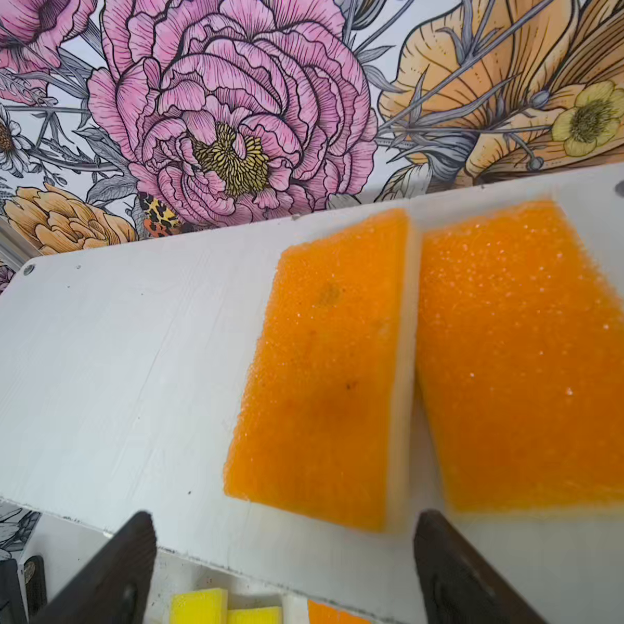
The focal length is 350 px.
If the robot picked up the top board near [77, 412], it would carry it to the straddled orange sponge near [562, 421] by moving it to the right in the frame.
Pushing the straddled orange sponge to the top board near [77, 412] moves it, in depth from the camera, farther
